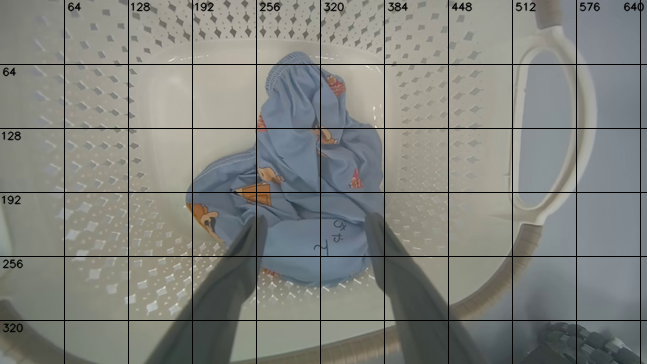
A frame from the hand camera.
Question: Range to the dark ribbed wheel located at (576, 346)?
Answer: 30.8 cm

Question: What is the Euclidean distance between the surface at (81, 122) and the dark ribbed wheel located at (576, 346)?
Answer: 60.1 cm

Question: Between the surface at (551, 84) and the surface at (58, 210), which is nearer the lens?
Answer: The surface at (58, 210)

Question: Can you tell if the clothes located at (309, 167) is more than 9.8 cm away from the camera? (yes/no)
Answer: Yes

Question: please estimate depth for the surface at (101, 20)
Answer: 14.7 cm

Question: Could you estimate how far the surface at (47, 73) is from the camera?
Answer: 14.6 cm

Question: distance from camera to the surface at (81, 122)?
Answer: 17.9 cm

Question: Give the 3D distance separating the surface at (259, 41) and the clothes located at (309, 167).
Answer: 11.6 cm

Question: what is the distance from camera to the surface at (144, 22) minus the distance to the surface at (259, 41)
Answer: -4.6 cm

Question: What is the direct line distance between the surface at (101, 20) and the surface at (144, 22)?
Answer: 2.5 cm

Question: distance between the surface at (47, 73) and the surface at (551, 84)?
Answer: 54.6 cm

